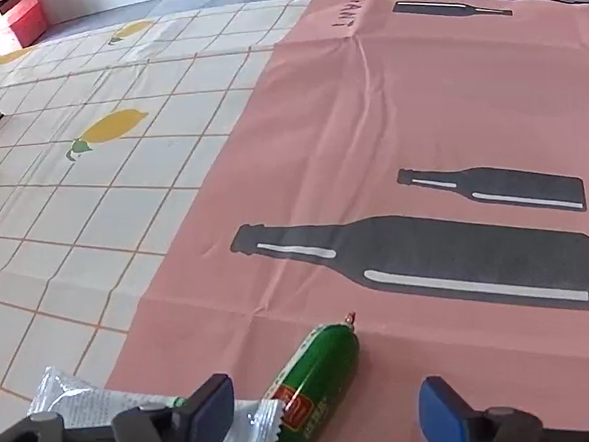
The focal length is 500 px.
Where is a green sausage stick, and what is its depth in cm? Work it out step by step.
Pixel: (317, 394)
Endpoints: (271, 385), (327, 420)
Size in pixels = √((327 - 271)² + (420 - 385)²) = 66 px
True size ≈ 2.4 cm
Depth = focal length · true size / size in pixels = 500 · 2.4 / 66 = 18.2 cm
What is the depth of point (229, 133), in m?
0.305
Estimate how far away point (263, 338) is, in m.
0.211
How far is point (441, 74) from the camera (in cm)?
30.7
